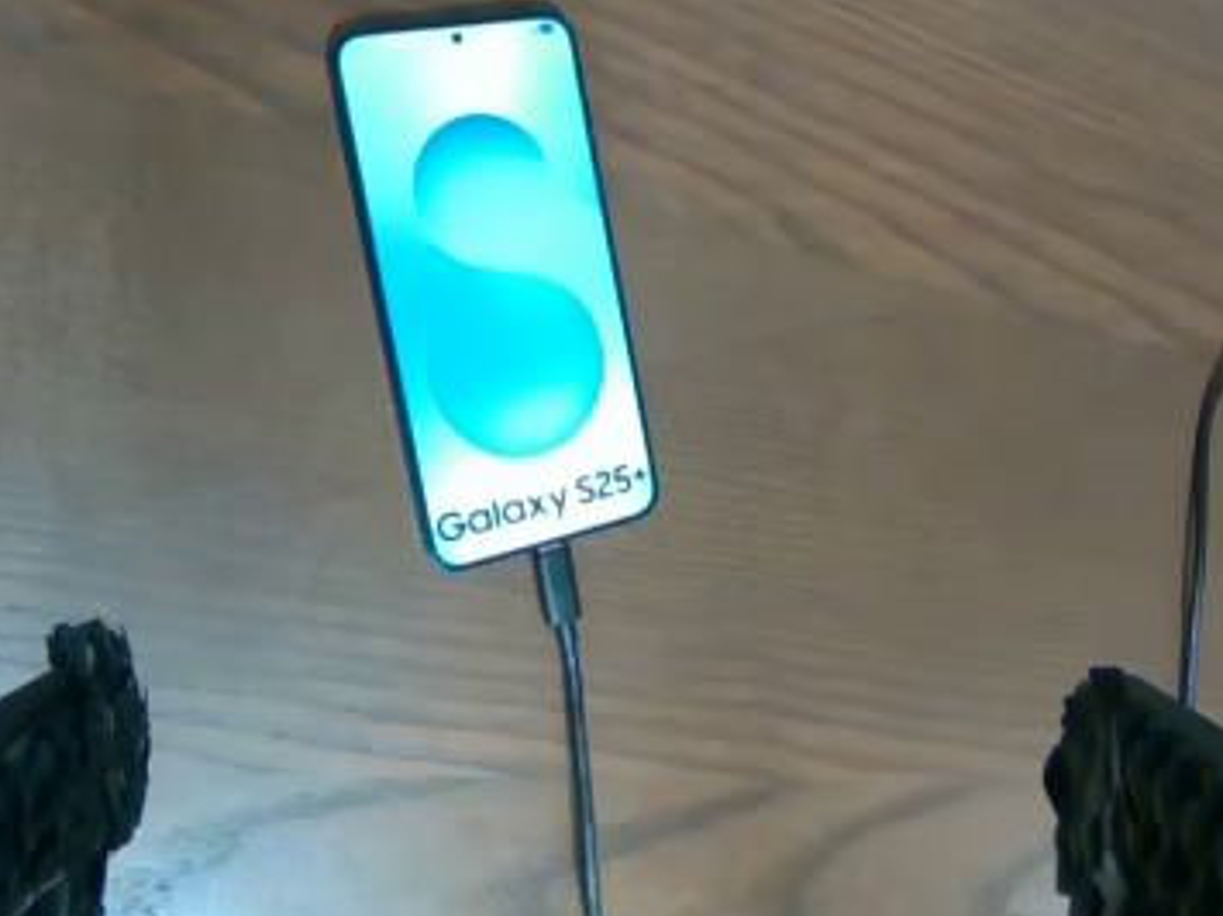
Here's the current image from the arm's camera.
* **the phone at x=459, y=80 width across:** 7.2 centimeters
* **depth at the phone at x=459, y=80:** 32.5 centimeters
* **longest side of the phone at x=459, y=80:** 16.1 centimeters
